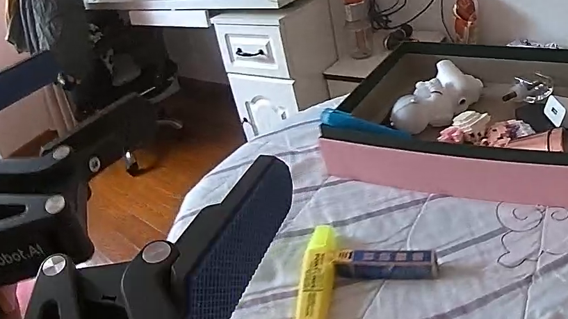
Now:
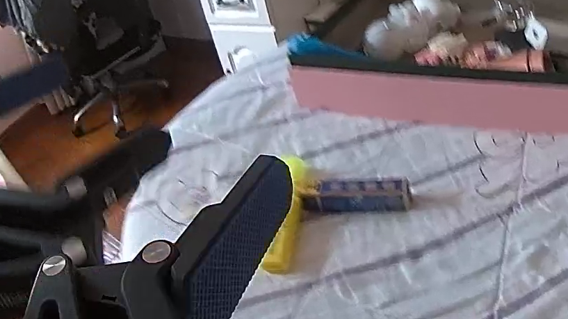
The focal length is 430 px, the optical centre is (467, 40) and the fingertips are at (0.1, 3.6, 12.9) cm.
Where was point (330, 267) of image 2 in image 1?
out of view
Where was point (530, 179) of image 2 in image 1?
[548, 252]
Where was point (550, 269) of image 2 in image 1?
out of view
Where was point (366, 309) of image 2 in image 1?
out of view
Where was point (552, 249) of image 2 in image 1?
[567, 316]
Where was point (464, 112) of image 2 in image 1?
[487, 186]
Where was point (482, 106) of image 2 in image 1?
[504, 182]
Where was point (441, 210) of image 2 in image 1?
[466, 280]
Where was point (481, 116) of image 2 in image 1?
[503, 190]
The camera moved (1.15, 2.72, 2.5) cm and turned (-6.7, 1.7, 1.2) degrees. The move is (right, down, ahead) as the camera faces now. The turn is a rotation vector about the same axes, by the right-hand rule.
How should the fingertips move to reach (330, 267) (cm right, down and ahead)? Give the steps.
Match in image 1: out of view, so can't triangulate
Estimated depth: about 23.2 cm
Right of the camera: about -8.5 cm
Down from the camera: about 14.2 cm
From the fingertips = (right, down, depth) - fingertips = (-8.5, 14.2, 23.2) - (0.1, 3.6, 12.9) = (-8.6, 10.6, 10.3) cm
Would the fingertips close on that exact spot? no
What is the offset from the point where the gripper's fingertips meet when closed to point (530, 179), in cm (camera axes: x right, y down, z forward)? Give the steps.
Match in image 1: (548, 252)
Lens distortion: too large to triangulate
Estimated depth: about 29.7 cm
Right of the camera: about 4.5 cm
Down from the camera: about 10.1 cm
From the fingertips = (right, down, depth) - fingertips = (4.5, 10.1, 29.7) - (0.1, 3.6, 12.9) = (4.4, 6.5, 16.8) cm
Would the fingertips close on that exact spot? no
